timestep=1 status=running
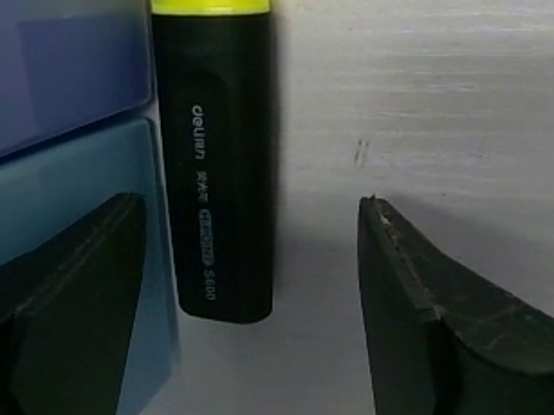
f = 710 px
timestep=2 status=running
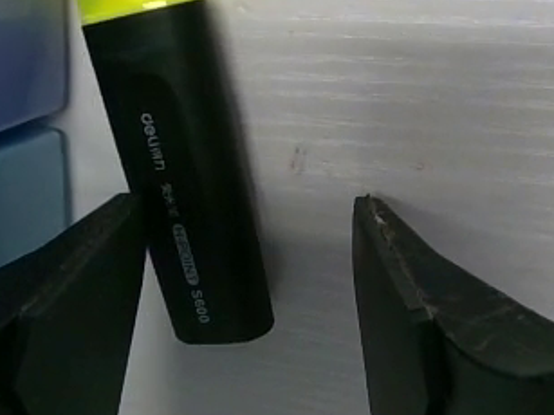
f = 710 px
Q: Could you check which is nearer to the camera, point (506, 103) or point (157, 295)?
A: Point (506, 103).
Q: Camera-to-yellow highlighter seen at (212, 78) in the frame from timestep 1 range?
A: Around 150 millimetres.
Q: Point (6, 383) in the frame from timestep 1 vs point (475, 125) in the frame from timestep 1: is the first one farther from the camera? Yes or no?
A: No.
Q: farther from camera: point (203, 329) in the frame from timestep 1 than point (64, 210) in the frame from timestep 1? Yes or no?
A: Yes.
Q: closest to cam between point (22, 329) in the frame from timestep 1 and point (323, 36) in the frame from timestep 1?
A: Point (22, 329) in the frame from timestep 1.
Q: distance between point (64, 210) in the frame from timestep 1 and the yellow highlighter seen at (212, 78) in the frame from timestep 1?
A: Around 41 millimetres.
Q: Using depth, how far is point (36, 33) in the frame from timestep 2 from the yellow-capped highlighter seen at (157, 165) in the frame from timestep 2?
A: Around 36 millimetres.
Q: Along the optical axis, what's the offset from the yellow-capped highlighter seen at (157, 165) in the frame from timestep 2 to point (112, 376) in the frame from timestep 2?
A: Around -21 millimetres.
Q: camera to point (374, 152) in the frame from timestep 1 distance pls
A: Around 158 millimetres.
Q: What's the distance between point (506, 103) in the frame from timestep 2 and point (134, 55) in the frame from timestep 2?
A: Around 74 millimetres.
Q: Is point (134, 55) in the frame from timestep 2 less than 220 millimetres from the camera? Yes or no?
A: Yes.
